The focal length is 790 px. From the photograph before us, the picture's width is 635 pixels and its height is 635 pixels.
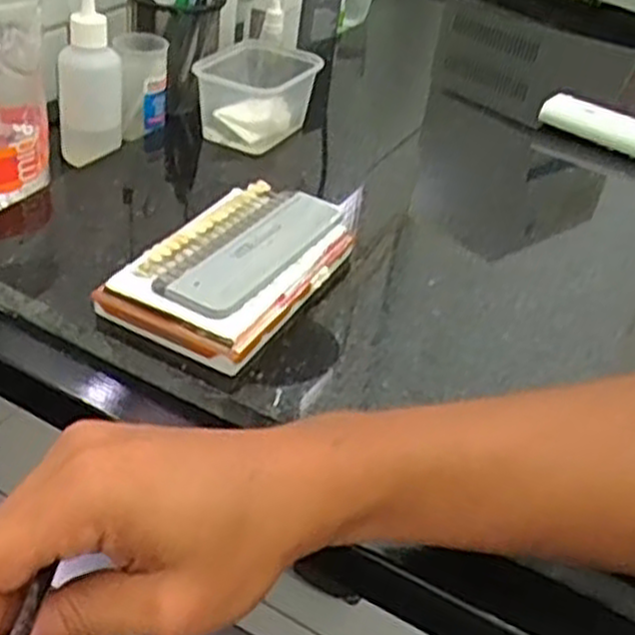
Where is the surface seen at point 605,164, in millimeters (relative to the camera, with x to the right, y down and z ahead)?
(264, -141, 746)

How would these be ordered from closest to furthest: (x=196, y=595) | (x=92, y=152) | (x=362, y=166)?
1. (x=196, y=595)
2. (x=92, y=152)
3. (x=362, y=166)

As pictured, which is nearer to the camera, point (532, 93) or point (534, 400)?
point (534, 400)

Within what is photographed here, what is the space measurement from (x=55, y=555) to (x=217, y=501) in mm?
56

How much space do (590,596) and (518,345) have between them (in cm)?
16.1

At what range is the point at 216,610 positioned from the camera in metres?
0.27

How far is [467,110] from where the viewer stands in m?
1.43

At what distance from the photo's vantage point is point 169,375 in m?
0.42

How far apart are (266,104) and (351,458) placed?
407mm

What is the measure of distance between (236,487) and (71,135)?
41.8 centimetres

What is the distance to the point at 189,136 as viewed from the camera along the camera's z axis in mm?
733

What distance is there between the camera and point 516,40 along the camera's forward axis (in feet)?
4.37

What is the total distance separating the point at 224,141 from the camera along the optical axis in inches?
25.50

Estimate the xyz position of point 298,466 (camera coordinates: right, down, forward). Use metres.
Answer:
(-0.007, 0.055, 0.295)

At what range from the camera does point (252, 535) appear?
0.28 meters

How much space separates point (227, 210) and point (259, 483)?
10.28 inches

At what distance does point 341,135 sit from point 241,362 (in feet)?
3.93

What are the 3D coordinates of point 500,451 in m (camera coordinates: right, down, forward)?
(0.072, 0.053, 0.319)

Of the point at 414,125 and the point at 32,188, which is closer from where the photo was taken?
the point at 32,188

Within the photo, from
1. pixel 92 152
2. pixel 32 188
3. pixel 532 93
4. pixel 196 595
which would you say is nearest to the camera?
pixel 196 595

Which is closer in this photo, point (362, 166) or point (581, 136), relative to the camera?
point (581, 136)

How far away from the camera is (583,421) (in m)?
0.33

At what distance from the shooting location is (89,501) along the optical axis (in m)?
0.25
